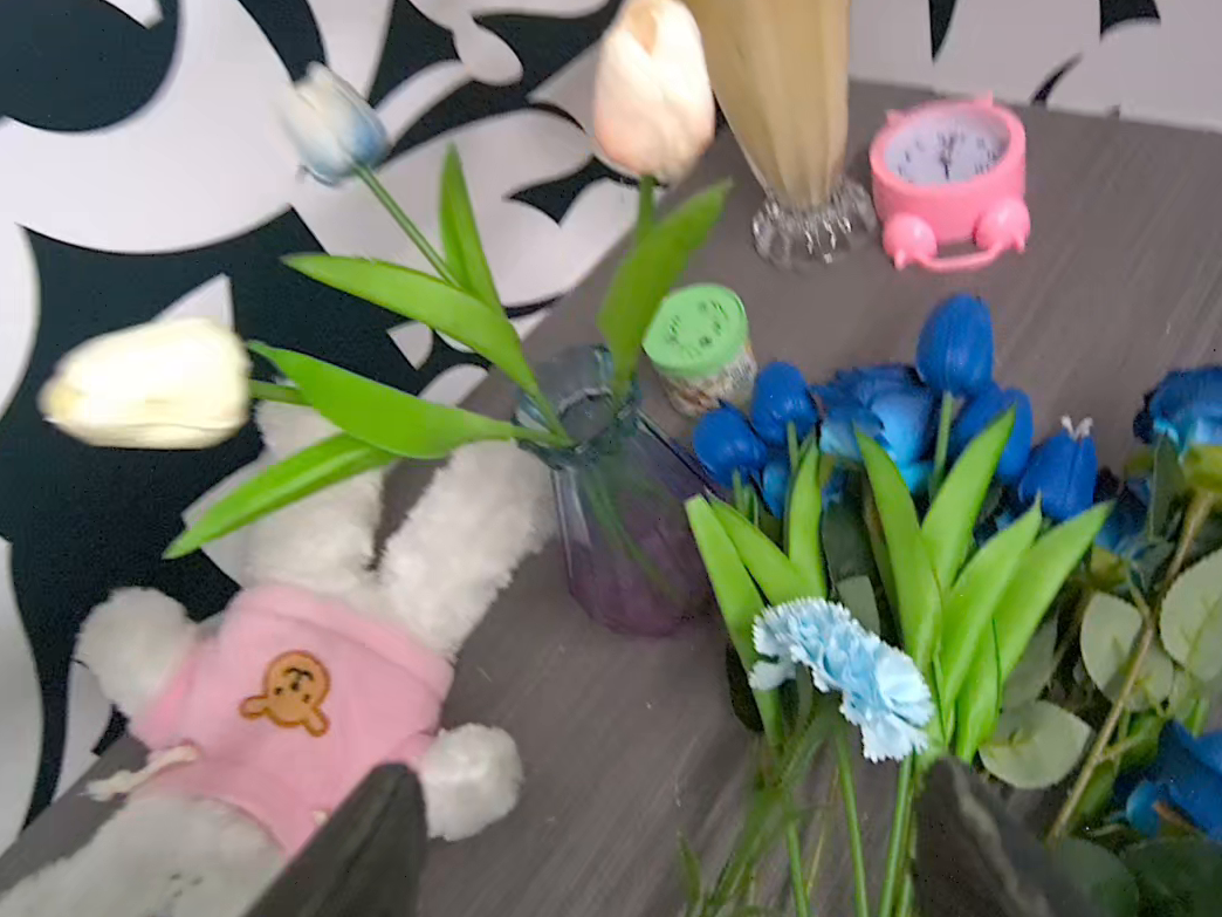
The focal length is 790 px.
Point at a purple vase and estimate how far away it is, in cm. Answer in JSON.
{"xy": [616, 536], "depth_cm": 35.6}
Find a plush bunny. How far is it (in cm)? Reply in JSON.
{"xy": [265, 719], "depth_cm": 35.6}
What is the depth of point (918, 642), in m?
0.31
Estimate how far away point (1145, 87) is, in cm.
61.7
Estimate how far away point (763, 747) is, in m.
0.36
